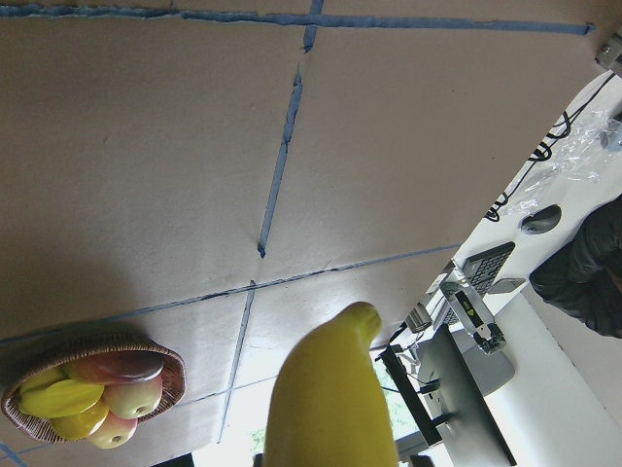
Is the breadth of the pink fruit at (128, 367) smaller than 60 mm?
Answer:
yes
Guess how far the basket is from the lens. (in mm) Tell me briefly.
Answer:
Somewhere near 645 mm.
